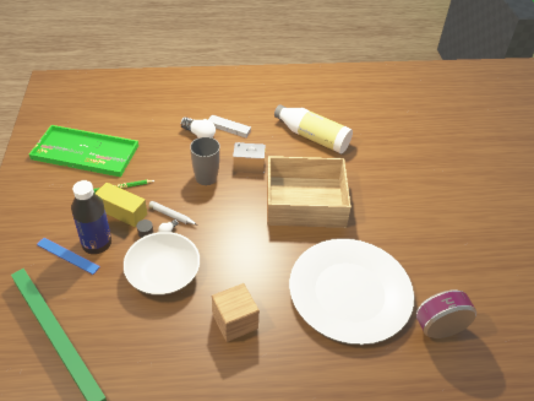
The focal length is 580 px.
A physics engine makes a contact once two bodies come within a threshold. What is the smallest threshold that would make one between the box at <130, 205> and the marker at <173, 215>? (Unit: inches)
0.5

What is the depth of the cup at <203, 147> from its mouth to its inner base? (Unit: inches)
3.2

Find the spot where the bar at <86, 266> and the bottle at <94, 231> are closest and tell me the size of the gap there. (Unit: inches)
0.5

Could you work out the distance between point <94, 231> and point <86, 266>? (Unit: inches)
2.7

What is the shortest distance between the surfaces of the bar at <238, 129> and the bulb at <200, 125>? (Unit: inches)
0.7

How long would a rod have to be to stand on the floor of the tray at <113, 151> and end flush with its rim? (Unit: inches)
0.5

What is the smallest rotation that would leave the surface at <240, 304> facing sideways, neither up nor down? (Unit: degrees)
90

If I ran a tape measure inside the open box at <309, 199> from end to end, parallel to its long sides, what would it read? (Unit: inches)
5.5

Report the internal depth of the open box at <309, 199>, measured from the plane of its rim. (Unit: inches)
2.1

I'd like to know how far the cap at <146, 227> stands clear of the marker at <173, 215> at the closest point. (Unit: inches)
1.4

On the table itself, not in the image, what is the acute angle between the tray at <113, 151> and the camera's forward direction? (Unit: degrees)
80

